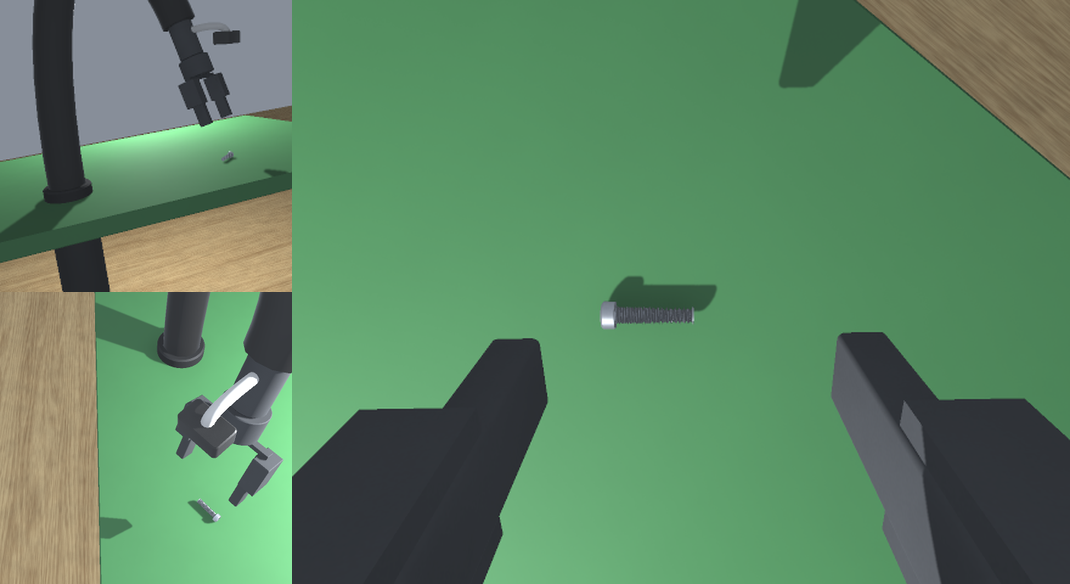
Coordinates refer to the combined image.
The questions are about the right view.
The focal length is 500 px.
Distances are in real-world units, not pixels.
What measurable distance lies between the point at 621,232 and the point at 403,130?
107mm

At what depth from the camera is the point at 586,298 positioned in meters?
0.23

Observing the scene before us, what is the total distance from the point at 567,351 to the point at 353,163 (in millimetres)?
127

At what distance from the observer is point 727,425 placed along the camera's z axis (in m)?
0.24

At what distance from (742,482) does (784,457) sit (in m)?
0.02

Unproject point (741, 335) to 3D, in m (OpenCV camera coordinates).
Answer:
(0.028, 0.020, 0.232)

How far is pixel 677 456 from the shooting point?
0.24 meters

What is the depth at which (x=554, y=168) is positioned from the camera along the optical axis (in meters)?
0.23

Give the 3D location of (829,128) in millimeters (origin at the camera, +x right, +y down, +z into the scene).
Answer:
(66, -72, 224)

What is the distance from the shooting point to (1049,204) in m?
0.23

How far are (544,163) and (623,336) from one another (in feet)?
0.28

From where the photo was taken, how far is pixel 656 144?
8.85 inches

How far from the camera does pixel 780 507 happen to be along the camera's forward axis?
0.788ft

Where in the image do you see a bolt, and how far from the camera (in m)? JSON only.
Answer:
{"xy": [641, 315], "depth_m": 0.222}

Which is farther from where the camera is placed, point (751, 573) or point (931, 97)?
point (751, 573)

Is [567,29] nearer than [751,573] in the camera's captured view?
Yes

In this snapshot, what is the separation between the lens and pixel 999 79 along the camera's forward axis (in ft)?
2.88
